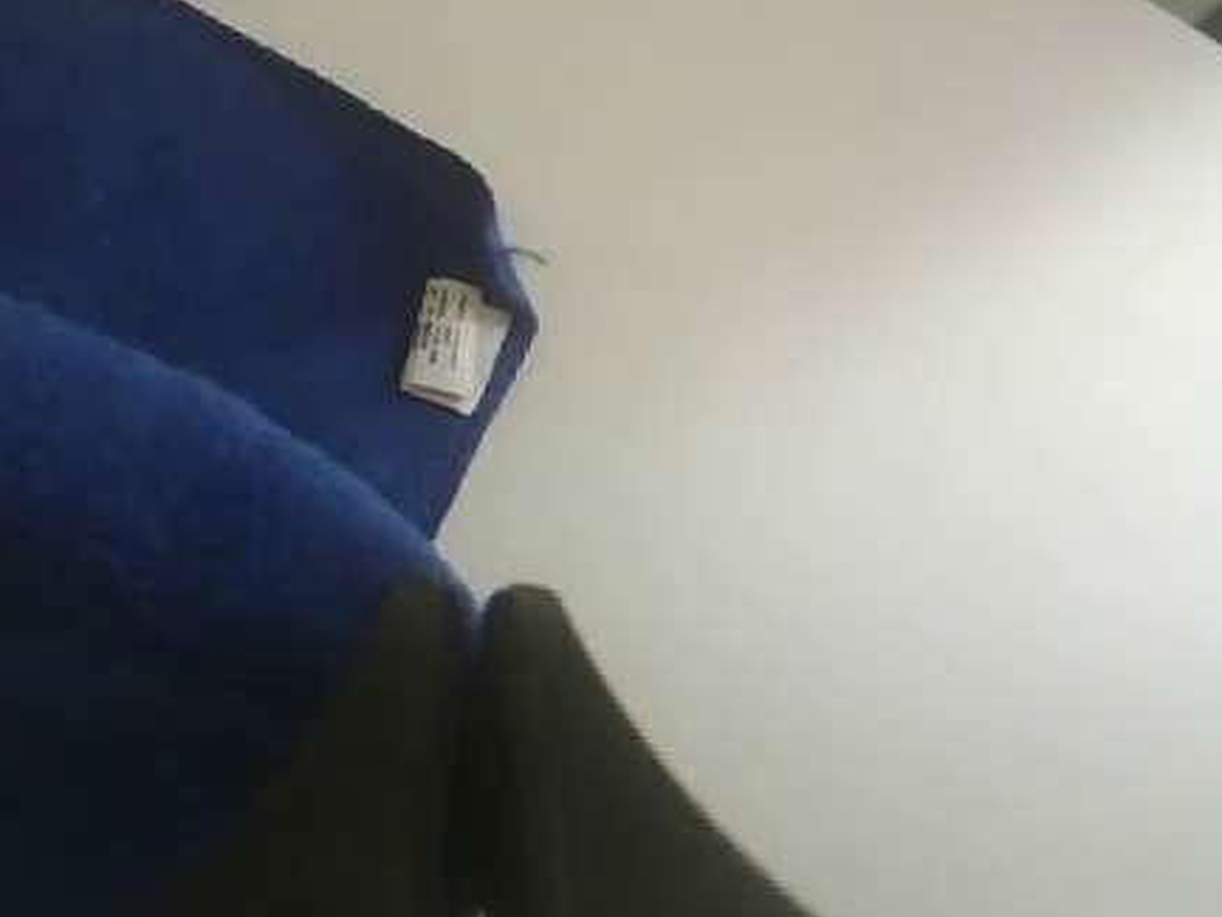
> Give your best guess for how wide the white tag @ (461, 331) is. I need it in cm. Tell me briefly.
Best guess: 1.9cm.
